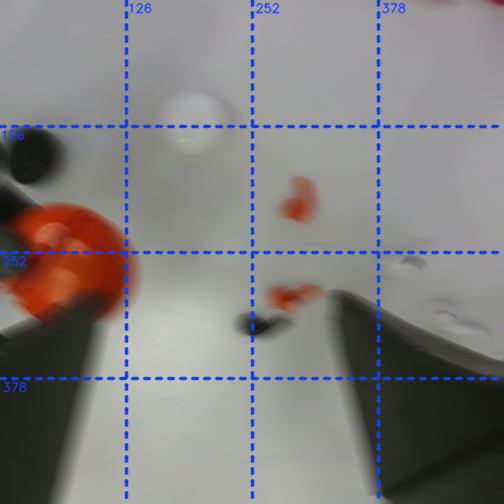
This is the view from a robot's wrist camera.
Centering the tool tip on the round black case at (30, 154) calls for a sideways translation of 15 cm to the left.
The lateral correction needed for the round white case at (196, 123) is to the left.
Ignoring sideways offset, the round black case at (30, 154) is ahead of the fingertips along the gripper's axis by 19 cm.
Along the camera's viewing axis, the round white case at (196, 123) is 30 cm out.
